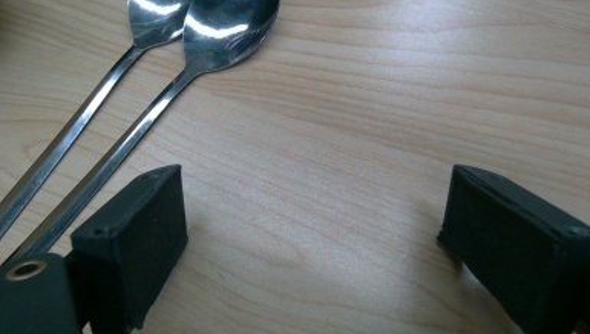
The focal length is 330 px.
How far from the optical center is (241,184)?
0.359ft

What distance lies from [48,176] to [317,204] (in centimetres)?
9.1

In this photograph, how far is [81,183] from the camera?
10.8 centimetres

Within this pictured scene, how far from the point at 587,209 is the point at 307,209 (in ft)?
0.29

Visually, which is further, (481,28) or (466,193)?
(481,28)

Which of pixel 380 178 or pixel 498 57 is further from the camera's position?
pixel 498 57

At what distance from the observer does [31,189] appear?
0.11 m

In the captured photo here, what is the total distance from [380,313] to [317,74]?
89 millimetres

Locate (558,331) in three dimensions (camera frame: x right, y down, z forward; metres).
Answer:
(0.050, 0.032, 0.065)

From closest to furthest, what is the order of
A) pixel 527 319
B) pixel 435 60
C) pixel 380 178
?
1. pixel 527 319
2. pixel 380 178
3. pixel 435 60

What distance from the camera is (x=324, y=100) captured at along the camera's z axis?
127 millimetres

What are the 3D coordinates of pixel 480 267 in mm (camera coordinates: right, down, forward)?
(43, 23, 78)

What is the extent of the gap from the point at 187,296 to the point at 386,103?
0.10 metres

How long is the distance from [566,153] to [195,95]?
13.6cm

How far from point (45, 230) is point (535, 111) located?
0.574 feet

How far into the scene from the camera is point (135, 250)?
65 millimetres

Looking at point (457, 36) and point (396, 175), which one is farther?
point (457, 36)

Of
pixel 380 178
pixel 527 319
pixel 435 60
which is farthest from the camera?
pixel 435 60

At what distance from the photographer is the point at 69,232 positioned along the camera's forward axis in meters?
0.10

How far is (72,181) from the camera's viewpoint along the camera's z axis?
0.355ft

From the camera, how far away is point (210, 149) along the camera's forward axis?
0.12 metres

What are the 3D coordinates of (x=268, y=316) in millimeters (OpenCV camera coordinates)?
(-7, 41, 91)

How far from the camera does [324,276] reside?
96 mm
